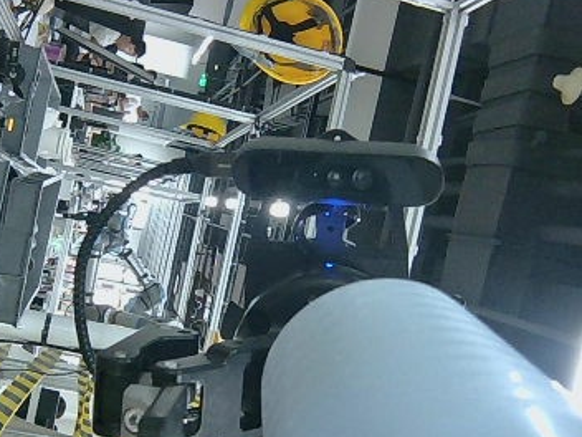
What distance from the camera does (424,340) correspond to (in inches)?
6.56

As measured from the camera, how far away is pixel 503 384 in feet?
0.489

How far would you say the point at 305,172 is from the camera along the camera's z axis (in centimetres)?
33.0

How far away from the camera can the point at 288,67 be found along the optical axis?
215.4cm

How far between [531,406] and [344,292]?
6.5cm

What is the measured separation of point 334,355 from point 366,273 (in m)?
0.165

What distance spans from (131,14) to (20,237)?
651mm

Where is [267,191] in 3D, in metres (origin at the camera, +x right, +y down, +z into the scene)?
(-0.011, -0.012, 0.335)

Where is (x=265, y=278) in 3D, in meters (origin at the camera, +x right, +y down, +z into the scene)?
(-0.011, 0.026, 0.328)

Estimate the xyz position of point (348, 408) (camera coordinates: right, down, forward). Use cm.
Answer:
(1.1, 3.7, 14.9)

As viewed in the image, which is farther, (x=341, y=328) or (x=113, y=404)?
(x=113, y=404)

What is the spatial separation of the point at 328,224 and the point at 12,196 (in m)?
1.842

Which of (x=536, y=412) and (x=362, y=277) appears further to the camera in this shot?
(x=362, y=277)

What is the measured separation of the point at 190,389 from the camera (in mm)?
258

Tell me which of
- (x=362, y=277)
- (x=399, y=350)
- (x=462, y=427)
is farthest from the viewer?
(x=362, y=277)

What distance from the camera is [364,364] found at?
0.160 metres

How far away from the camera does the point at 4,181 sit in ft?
6.525

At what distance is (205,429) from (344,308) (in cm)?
9.7

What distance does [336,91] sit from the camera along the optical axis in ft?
6.920

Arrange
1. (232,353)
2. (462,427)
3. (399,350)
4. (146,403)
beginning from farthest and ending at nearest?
(232,353), (146,403), (399,350), (462,427)

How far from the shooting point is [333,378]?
16.2cm

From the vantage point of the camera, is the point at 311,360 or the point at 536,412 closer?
the point at 536,412

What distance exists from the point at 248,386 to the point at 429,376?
0.423 ft
